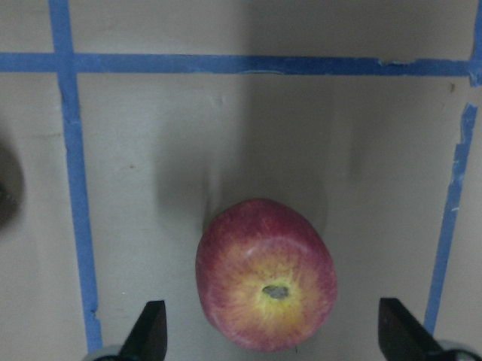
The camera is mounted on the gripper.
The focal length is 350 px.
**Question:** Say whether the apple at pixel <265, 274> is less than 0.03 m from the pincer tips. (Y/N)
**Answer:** Y.

